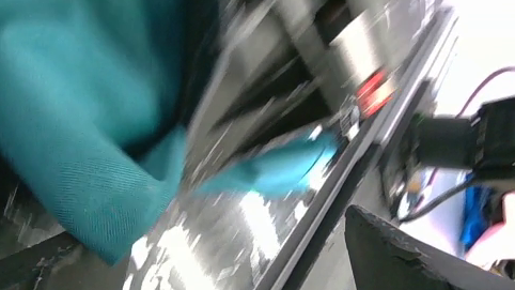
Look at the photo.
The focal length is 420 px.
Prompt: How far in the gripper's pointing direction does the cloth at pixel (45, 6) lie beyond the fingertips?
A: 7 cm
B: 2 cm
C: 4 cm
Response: C

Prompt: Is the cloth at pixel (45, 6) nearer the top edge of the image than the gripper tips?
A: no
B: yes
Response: B

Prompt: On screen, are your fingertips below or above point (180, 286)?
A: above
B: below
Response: A

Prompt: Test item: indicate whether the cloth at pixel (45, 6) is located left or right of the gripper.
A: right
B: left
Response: B

